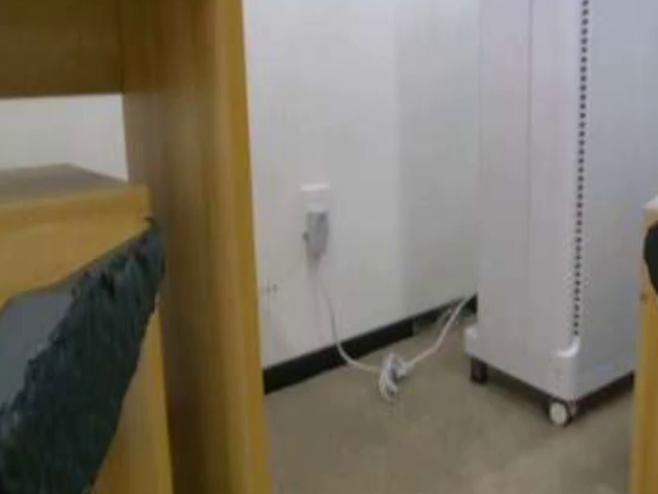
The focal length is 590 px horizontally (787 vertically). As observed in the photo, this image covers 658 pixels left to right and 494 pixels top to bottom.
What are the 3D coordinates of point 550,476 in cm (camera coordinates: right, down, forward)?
(43.1, 33.5, 113.3)

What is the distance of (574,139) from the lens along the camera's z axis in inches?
45.61

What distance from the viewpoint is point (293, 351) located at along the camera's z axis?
1.587 meters

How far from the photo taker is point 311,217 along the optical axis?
1556mm

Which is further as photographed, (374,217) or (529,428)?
(374,217)

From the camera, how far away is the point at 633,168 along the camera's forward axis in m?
1.264

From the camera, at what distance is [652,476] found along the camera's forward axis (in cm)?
99.7

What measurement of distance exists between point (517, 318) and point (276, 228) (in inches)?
24.16

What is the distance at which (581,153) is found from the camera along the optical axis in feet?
3.829

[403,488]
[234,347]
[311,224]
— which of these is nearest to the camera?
[234,347]

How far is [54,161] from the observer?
1.210 meters

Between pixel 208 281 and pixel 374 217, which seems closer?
pixel 208 281

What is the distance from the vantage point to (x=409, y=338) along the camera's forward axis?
5.946ft

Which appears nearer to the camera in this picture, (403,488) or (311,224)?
(403,488)

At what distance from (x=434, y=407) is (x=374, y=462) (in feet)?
0.852

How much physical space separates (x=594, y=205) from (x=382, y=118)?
639 mm

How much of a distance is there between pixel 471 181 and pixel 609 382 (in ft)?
2.342

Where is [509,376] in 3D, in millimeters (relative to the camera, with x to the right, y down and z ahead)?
(468, 253, 1523)

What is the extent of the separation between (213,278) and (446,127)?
124.1 cm

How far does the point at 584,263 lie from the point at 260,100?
793 millimetres

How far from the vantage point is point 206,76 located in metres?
0.668

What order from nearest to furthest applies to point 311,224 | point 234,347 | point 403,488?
point 234,347 → point 403,488 → point 311,224

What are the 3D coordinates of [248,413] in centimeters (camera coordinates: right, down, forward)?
(-9.4, 14.6, 70.2)
